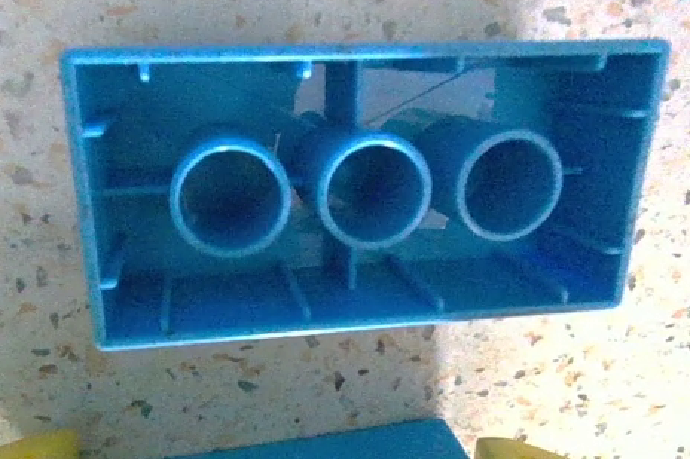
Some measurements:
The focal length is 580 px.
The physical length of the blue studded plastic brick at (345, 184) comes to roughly 6 cm.
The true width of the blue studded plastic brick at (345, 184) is 3 cm.
